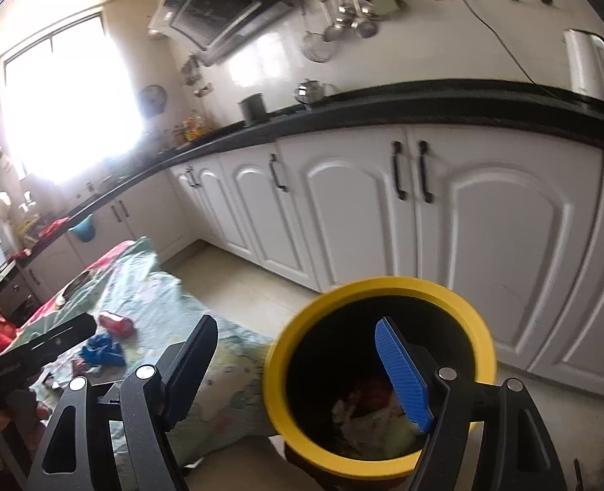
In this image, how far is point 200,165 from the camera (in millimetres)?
1174

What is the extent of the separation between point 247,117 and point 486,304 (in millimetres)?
1292

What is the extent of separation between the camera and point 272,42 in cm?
108.7

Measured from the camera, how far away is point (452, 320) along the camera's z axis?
0.290m

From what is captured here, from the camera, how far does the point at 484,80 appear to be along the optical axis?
591 millimetres

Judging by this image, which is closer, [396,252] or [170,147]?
[396,252]

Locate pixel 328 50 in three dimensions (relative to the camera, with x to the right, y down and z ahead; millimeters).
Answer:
(125, -898, 935)

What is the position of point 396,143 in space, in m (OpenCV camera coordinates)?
(0.189, -0.206, 0.466)

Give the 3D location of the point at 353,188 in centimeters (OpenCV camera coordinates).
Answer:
(12.7, -14.1, 62.0)

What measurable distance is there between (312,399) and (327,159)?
0.531 meters

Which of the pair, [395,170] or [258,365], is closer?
[258,365]

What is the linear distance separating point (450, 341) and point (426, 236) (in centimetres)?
29.4

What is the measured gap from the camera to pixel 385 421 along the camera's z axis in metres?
0.354

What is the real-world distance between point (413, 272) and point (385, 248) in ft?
0.316

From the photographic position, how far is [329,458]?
0.180m

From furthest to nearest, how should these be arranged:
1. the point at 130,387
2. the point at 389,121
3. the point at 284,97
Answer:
the point at 284,97, the point at 389,121, the point at 130,387

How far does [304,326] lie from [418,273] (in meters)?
0.396

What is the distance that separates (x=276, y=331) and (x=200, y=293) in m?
0.617

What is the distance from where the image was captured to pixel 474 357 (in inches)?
9.15

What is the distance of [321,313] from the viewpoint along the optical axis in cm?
36.4

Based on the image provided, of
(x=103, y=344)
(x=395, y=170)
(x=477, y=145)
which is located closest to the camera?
(x=103, y=344)

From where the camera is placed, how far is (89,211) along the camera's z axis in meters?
1.239

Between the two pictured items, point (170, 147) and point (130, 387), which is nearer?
point (130, 387)
